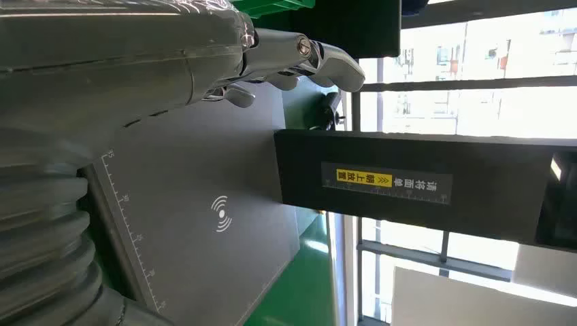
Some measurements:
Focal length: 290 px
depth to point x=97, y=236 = 261 millimetres.
